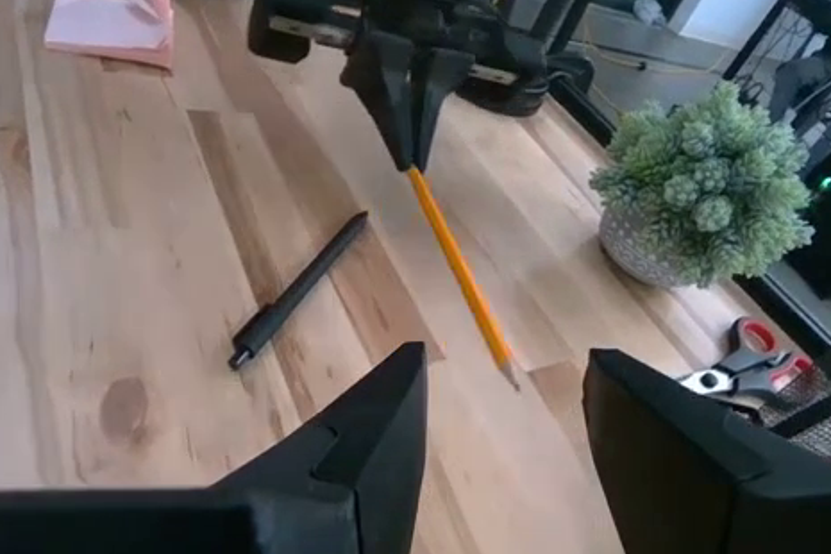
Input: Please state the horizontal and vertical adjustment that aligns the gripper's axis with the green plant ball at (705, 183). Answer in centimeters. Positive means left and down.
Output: -13.9, 2.4
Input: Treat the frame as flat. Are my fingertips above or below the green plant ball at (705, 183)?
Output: below
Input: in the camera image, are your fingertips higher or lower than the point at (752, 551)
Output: higher
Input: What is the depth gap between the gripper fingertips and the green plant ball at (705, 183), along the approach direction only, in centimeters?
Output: 25.3
